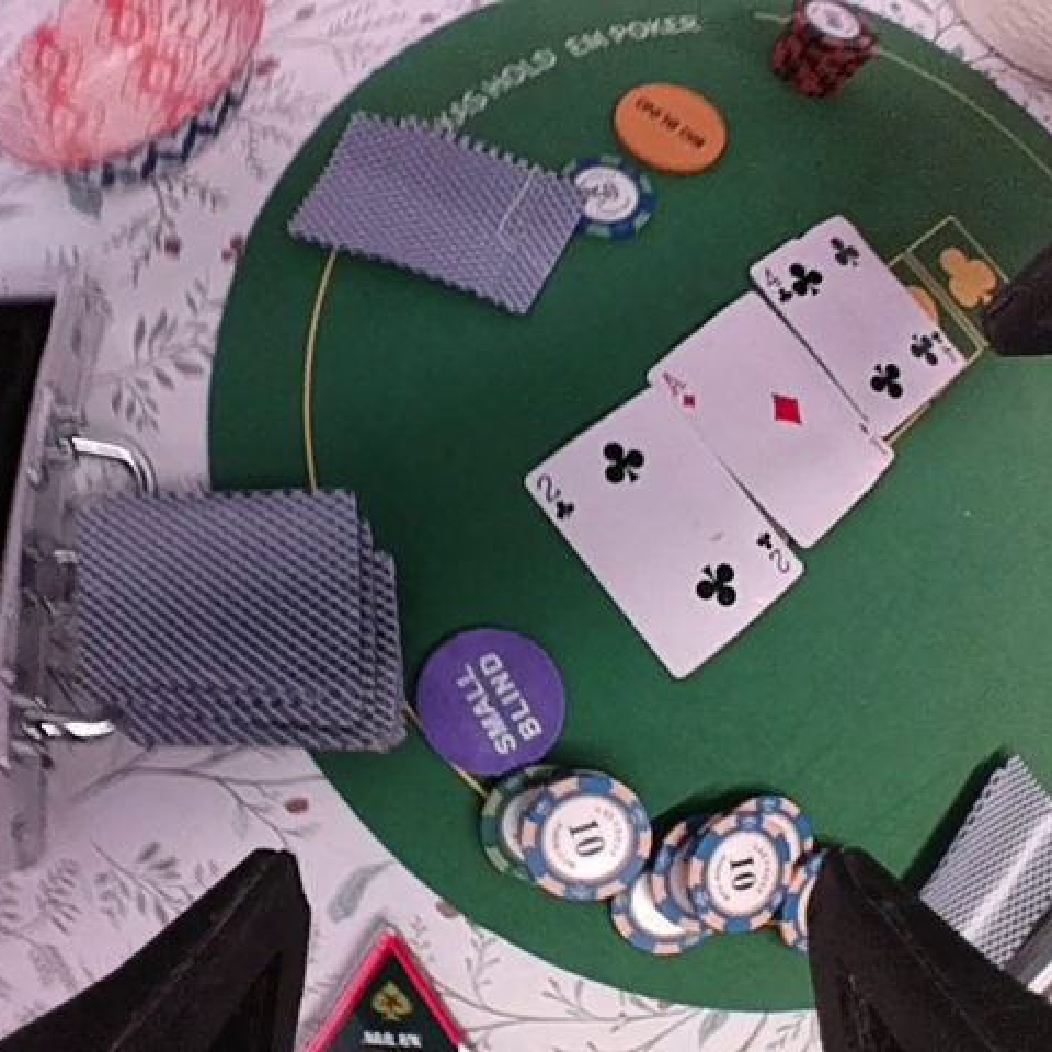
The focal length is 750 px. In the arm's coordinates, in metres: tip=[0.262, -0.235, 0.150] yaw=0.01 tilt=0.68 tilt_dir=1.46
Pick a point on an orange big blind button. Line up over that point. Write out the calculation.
Orange big blind button: at (673, 130)
Where the gripper would land: (521, 780)
Gap right in the image ≈ 0.063 m
Gap up in the image ≈ 0.254 m
Image right, in the arm's axes = (cos(yaw), sin(yaw)) = (cos(0.01), sin(0.01)) = (1.000, 0.010)
Image up, in the arm's axes = (-sin(yaw), cos(yaw)) = (-0.010, 1.000)
Move = gap right · image right + gap up · image up = 0.063 · (1.000, 0.010) + 0.254 · (-0.010, 1.000) = (0.060, 0.255) m
Goal = tip + move = (0.262, -0.235) + (0.060, 0.255) = (0.322, 0.020) m
Distance to move = √(0.060² + 0.255²) = 0.262 m
Lined up to begin with (within 0.02 m)? 0.262 ≥ 0.02, so no
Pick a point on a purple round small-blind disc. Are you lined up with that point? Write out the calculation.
Purple round small-blind disc: at (492, 702)
Where the gripper would land: (521, 780)
Gap right in the image ≈ -0.009 m
Gap up in the image ≈ 0.025 m
Image right, in the arm's axes = (cos(yaw), sin(yaw)) = (cos(0.01), sin(0.01)) = (1.000, 0.010)
Image up, in the arm's axes = (-sin(yaw), cos(yaw)) = (-0.010, 1.000)
Move = gap right · image right + gap up · image up = -0.009 · (1.000, 0.010) + 0.025 · (-0.010, 1.000) = (-0.009, 0.025) m
Goal = tip + move = (0.262, -0.235) + (-0.009, 0.025) = (0.253, -0.210) m
Distance to move = √((-0.009)² + 0.025²) = 0.027 m
Lined up (within 0.02 m)? 0.027 ≥ 0.02, so no
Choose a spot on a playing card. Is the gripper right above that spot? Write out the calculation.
Playing card: at (638, 494)
Where the gripper would land: (521, 780)
Gap right in the image ≈ 0.040 m
Gap up in the image ≈ 0.094 m
Image right, in the arm's axes = (cos(yaw), sin(yaw)) = (cos(0.01), sin(0.01)) = (1.000, 0.010)
Image up, in the arm's axes = (-sin(yaw), cos(yaw)) = (-0.010, 1.000)
Move = gap right · image right + gap up · image up = 0.040 · (1.000, 0.010) + 0.094 · (-0.010, 1.000) = (0.039, 0.094) m
Goal = tip + move = (0.262, -0.235) + (0.039, 0.094) = (0.301, -0.141) m
Distance to move = √(0.039² + 0.094²) = 0.102 m
Lined up (within 0.02 m)? 0.102 ≥ 0.02, so no
